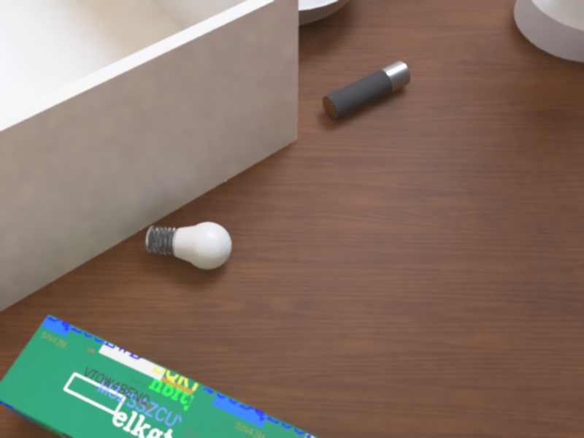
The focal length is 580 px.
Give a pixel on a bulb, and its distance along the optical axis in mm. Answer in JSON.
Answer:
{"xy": [192, 244], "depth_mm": 327}

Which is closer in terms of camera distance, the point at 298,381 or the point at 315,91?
the point at 298,381

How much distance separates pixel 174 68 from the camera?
11.17 inches

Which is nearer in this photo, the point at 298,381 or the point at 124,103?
the point at 124,103

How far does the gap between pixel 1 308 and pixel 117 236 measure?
0.248ft

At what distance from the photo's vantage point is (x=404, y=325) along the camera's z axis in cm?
32.7

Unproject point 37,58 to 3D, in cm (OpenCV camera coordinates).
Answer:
(-19.4, -12.2, 43.9)

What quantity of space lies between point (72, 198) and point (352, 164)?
0.588ft

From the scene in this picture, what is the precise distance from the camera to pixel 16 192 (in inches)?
10.90

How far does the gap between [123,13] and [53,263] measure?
23.5 centimetres

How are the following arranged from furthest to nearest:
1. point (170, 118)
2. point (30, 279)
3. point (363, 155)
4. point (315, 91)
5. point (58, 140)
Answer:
point (315, 91) → point (363, 155) → point (30, 279) → point (170, 118) → point (58, 140)

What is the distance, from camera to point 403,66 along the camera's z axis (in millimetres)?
412

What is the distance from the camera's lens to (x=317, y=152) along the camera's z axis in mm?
393

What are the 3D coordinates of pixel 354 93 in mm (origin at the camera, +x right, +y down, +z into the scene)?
(43, -87, 399)

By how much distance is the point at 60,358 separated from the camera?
10.83 inches

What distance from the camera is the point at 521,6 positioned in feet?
1.464

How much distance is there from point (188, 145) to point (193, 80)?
0.151 feet

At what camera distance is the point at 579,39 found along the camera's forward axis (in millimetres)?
419
